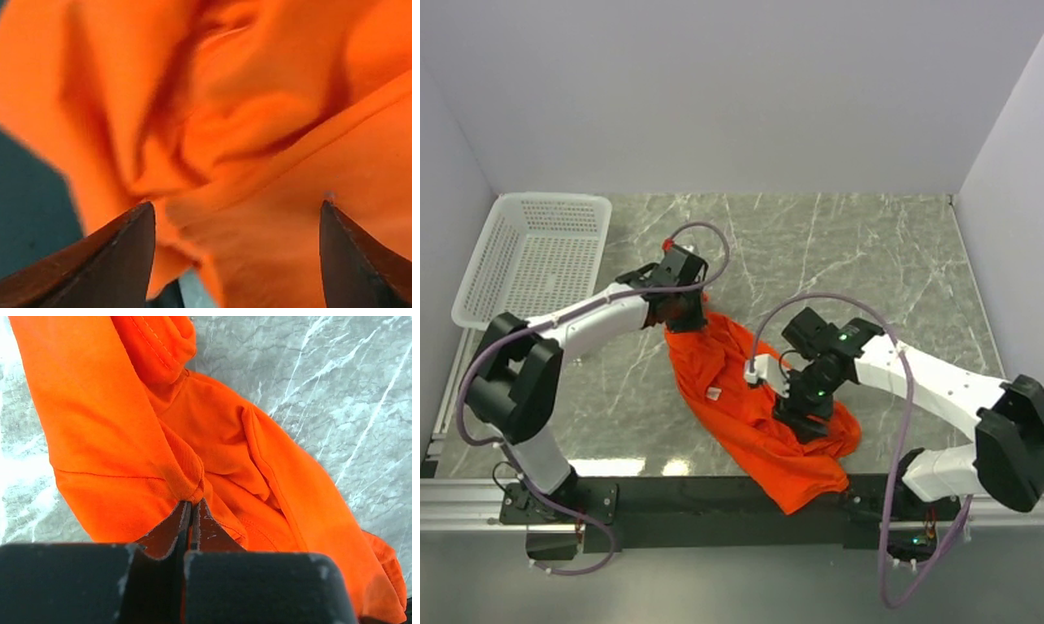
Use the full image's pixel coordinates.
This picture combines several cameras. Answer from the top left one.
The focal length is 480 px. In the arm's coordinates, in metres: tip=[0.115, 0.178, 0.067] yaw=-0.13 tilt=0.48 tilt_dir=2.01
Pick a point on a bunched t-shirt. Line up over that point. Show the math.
Bunched t-shirt: at (375, 51)
Spot straight below the gripper: (237, 210)
Error right in the picture ≈ 0.036 m
Error up in the picture ≈ 0.048 m
Picture right, in the arm's axes = (cos(yaw), sin(yaw)) = (cos(-0.13), sin(-0.13)) = (0.992, -0.130)
Picture up, in the arm's axes = (-sin(yaw), cos(yaw)) = (0.130, 0.992)
Move = error right * picture right + error up * picture up = 0.036 * (0.992, -0.130) + 0.048 * (0.130, 0.992) = (0.042, 0.043) m
Goal = tip + move = (0.115, 0.178) + (0.042, 0.043) = (0.157, 0.221) m
Length of the move = sqrt(0.042^2 + 0.043^2) = 0.060 m
Lined up to begin with (within 0.02 m)? 0.060 >= 0.02, so no
